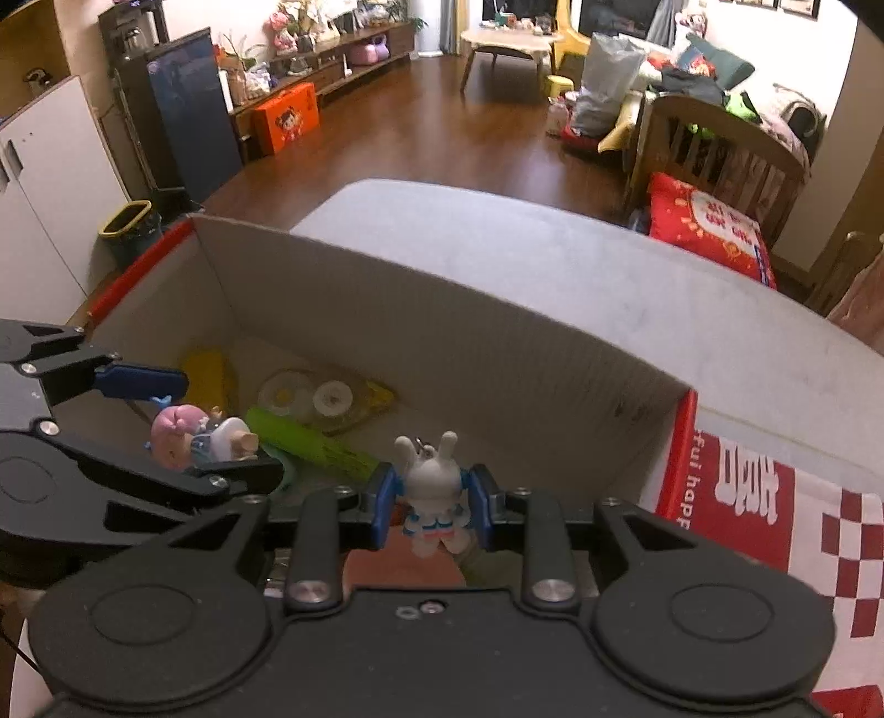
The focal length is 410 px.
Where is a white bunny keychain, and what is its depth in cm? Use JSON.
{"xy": [431, 487], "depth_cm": 13.4}
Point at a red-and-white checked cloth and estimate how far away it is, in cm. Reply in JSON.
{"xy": [738, 484], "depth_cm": 21.3}
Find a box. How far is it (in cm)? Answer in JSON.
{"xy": [290, 113], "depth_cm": 191.5}
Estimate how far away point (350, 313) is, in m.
0.206
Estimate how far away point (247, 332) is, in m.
0.277
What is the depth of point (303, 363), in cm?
26.2
